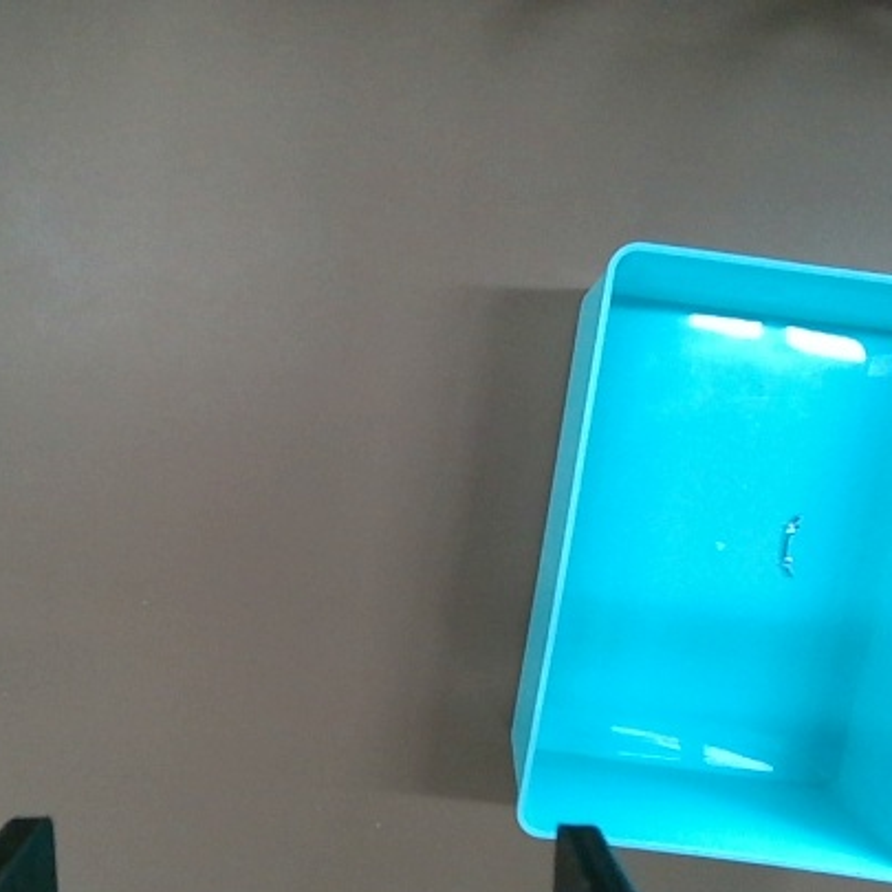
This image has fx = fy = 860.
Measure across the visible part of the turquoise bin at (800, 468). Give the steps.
True size ≈ 31.8 cm
Edges: (741, 859), (836, 270)
Apparent size = sqrt((836 - 741)^2 + (859 - 270)^2) = 597 px
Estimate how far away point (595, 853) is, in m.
0.134
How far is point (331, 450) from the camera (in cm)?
54.5
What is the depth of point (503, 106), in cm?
51.0
